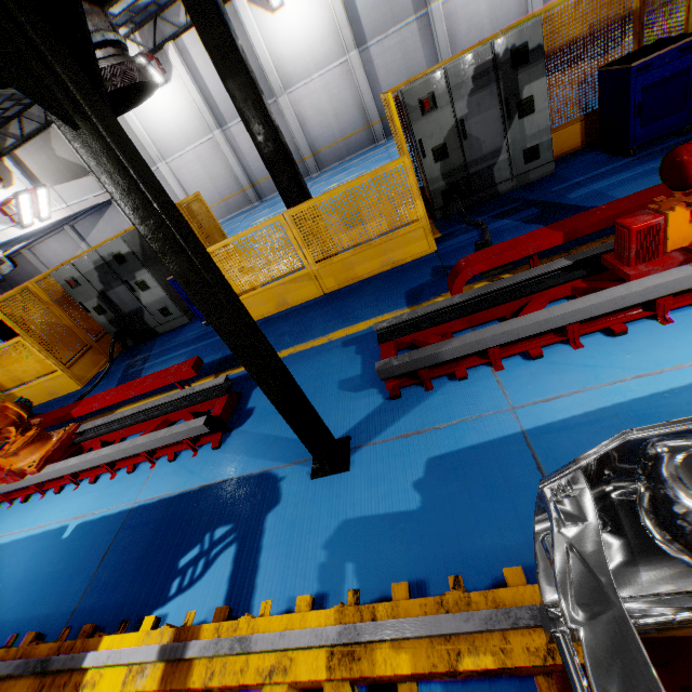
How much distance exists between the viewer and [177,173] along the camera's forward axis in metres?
20.1

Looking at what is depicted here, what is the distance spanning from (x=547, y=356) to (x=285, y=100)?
65.5ft

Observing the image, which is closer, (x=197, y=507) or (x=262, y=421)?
(x=197, y=507)

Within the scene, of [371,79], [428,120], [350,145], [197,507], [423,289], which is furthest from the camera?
[350,145]

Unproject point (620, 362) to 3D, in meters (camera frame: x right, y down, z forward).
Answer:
(2.13, 0.13, 2.68)

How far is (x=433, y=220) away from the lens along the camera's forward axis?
6.71 m

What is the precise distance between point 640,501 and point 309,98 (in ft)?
70.3

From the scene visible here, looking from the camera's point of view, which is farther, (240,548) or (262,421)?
(262,421)

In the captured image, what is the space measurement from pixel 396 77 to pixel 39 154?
67.3 ft

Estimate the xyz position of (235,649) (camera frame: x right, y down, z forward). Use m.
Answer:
(-0.64, 1.75, 1.99)

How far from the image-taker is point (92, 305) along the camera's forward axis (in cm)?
795

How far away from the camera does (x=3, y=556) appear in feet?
13.3

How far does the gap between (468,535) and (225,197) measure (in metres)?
22.6

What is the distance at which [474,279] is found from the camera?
14.6ft

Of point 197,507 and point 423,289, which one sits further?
point 423,289

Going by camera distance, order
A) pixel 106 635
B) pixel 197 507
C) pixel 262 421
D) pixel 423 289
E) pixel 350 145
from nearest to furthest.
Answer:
pixel 106 635 → pixel 197 507 → pixel 262 421 → pixel 423 289 → pixel 350 145

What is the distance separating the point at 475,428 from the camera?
9.07 feet

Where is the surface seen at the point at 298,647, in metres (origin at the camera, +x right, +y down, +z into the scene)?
(-0.25, 1.63, 1.87)

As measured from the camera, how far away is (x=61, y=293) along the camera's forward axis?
7.92 m

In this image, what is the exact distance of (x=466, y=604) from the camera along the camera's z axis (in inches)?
68.7

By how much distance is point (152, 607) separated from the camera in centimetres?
272

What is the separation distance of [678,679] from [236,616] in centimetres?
237

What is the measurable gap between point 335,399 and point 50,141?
25.9 m
